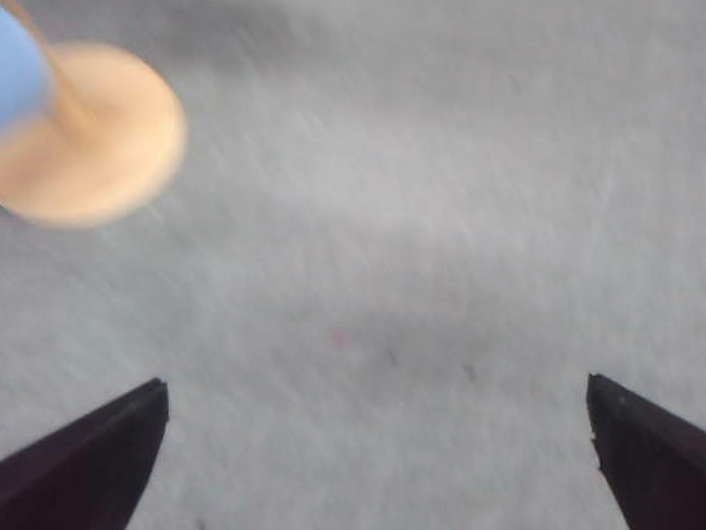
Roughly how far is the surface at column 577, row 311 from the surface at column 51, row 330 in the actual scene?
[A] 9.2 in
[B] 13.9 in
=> [B] 13.9 in
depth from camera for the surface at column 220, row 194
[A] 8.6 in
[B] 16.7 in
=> [B] 16.7 in
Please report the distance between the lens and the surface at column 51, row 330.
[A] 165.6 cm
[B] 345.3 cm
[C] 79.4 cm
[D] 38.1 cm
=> [D] 38.1 cm
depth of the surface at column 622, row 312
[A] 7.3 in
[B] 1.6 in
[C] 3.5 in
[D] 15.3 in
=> [D] 15.3 in
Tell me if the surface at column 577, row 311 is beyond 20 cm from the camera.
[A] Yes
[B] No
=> [A] Yes
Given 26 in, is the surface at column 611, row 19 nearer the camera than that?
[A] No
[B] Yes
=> [B] Yes
